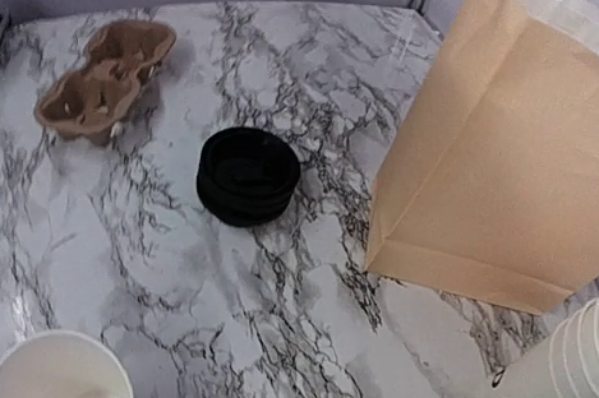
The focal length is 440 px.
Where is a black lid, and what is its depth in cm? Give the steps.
Location: (248, 169)
Edges: (200, 169), (295, 186)
Apparent size = sqrt((295 - 200)^2 + (186 - 169)^2) = 97 px
True size ≈ 8.4 cm
Distance from the camera = focal length * true size / apparent size = 440 * 8.4 / 97 = 38.1 cm
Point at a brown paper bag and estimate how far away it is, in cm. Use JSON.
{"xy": [531, 169], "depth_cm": 25.1}
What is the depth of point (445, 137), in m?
0.260
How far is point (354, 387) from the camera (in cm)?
34.7
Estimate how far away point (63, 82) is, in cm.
42.9
